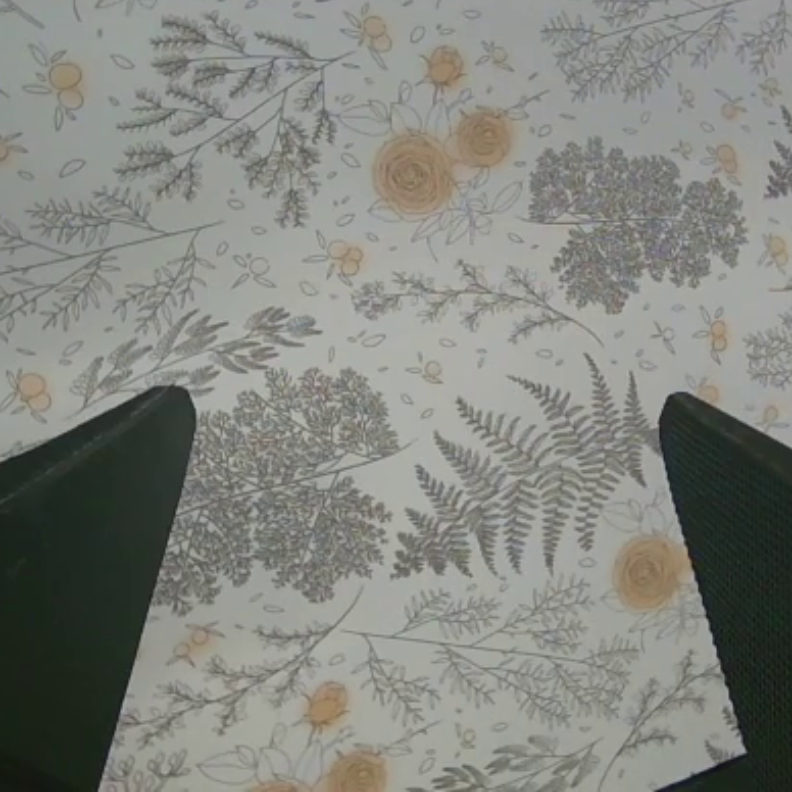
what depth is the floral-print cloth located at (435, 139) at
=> It's 38.5 cm away.
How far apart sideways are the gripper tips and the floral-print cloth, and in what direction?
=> I'd say 0.4 cm to the right.
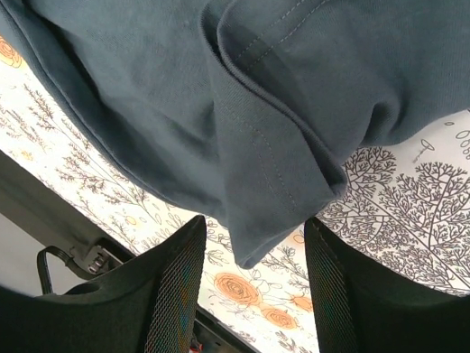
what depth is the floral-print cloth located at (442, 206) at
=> It's 15.5 cm away.
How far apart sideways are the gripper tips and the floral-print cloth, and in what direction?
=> I'd say 8.3 cm to the right.
